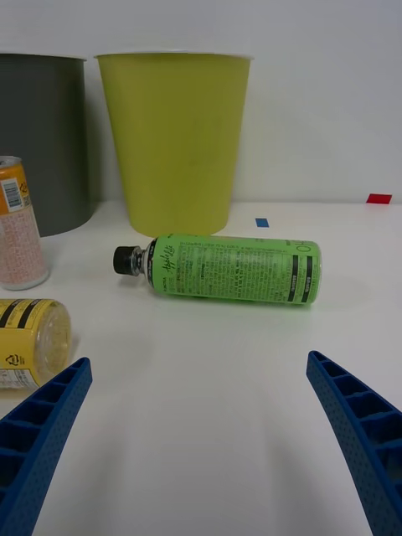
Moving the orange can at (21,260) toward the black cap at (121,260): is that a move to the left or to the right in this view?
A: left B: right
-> B
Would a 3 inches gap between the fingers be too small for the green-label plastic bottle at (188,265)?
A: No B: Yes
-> A
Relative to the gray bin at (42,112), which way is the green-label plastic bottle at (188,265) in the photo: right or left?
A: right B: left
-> A
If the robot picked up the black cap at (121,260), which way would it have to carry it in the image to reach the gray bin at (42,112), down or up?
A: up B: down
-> A
